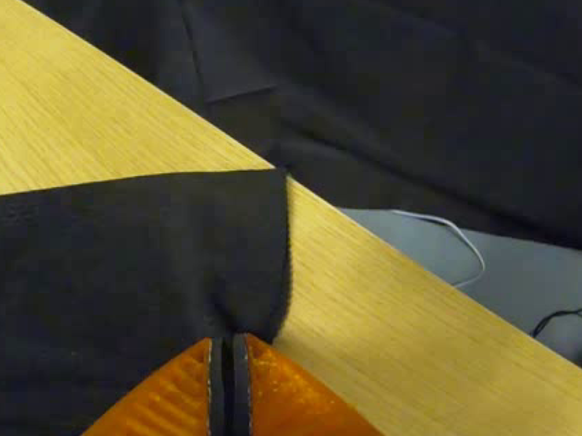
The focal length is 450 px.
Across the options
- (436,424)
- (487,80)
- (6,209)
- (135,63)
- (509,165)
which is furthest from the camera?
(135,63)

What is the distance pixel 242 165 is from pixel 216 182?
1.5cm

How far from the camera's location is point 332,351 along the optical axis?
157mm

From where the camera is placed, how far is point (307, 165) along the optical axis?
0.907 meters

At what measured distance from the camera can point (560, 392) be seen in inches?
5.77

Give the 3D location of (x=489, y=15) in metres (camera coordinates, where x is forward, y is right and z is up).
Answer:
(0.481, 0.262, 0.278)

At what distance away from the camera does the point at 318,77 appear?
0.749m

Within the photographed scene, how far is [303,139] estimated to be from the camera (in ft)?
2.893

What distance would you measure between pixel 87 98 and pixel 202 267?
4.98 inches

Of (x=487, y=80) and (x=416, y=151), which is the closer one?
(x=487, y=80)

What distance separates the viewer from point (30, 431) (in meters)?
0.131

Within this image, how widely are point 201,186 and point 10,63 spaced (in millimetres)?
176

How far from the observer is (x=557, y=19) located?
0.427m

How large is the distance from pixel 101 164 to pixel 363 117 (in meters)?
0.640

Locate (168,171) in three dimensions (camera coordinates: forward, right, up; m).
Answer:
(0.191, -0.053, 0.023)

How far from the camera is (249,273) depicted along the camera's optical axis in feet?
0.556

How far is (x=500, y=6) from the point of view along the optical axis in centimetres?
46.0

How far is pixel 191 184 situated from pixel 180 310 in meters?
0.061

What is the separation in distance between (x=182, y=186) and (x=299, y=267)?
0.063 m

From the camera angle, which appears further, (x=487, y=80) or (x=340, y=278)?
(x=487, y=80)

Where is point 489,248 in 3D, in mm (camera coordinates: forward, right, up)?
(793, 374, -66)

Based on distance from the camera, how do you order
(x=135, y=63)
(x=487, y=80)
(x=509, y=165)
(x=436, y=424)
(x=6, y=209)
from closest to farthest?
(x=436, y=424)
(x=6, y=209)
(x=487, y=80)
(x=509, y=165)
(x=135, y=63)

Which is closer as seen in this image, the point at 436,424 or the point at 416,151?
the point at 436,424
